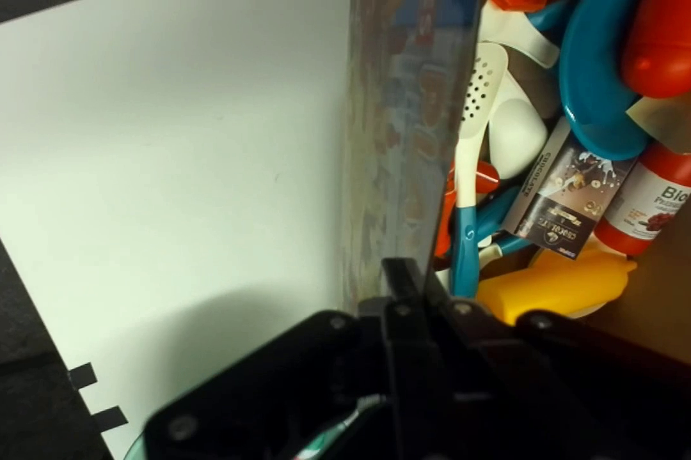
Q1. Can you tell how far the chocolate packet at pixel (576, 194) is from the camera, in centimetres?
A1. 27.1 cm.

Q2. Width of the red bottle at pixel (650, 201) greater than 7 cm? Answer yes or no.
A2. No.

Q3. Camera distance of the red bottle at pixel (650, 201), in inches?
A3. 10.4 in.

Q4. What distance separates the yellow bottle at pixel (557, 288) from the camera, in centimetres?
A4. 28.4 cm.

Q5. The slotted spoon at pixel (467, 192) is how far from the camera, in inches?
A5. 11.0 in.

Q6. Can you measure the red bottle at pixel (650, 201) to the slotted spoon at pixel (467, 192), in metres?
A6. 0.100 m.

